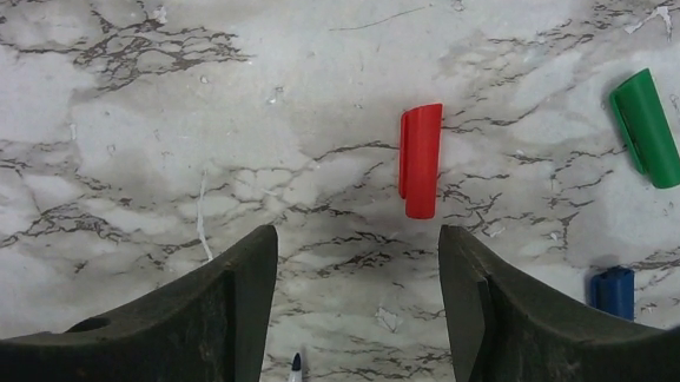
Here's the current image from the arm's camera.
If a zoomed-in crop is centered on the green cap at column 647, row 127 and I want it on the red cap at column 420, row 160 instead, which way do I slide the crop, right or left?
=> left
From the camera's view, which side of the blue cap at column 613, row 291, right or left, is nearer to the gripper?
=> left
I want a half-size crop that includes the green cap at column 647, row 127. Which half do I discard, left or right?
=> left
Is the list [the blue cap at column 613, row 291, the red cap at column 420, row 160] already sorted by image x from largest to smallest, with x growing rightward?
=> yes
